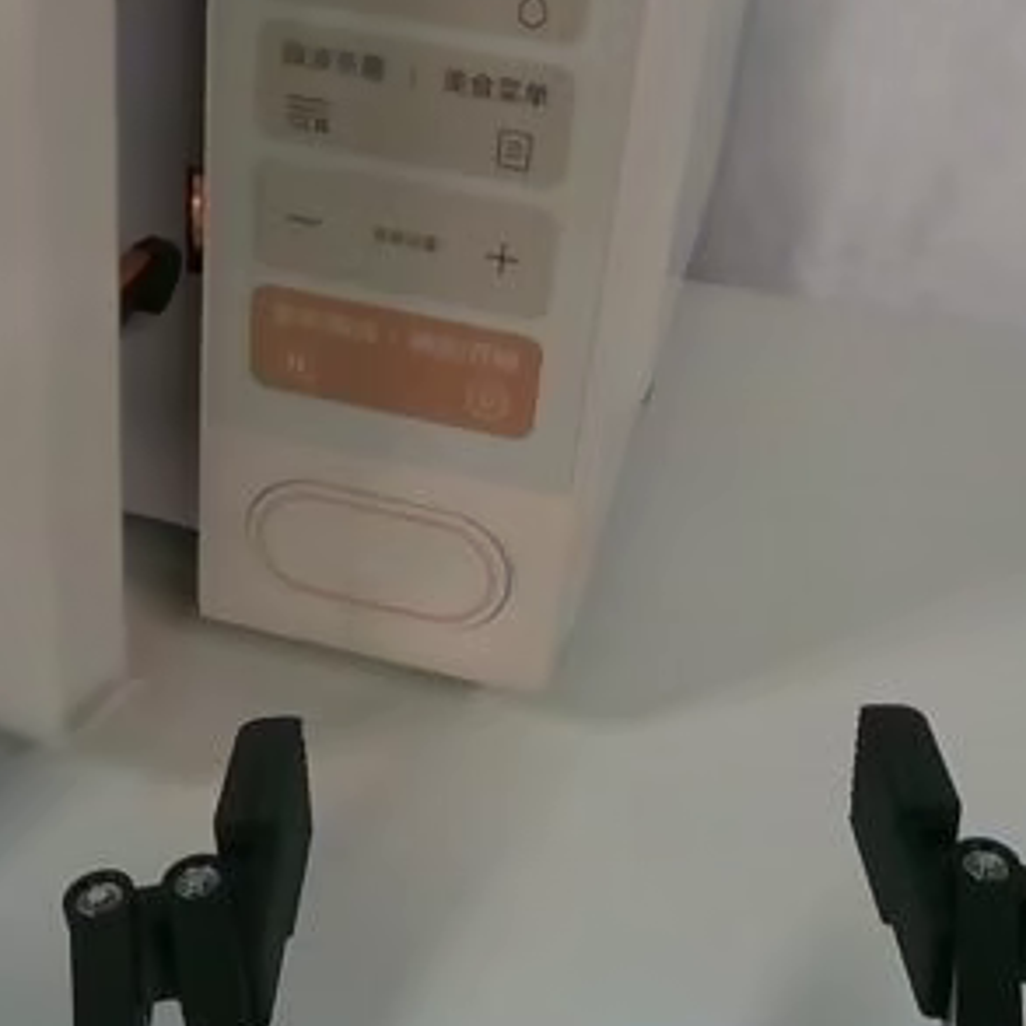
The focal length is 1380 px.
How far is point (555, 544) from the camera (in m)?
0.281
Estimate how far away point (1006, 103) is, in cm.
57.8
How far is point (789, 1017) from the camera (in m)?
0.248
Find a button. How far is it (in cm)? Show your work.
Pixel: (372, 551)
Endpoints: (250, 524), (510, 582)
Size in the image = √((510 − 250)² + (582 − 524)²) = 266 px
Physical size ≈ 5.7 cm
Depth = focal length × physical size ÷ size in the image = 1380 × 5.7 ÷ 266 = 29.6 cm
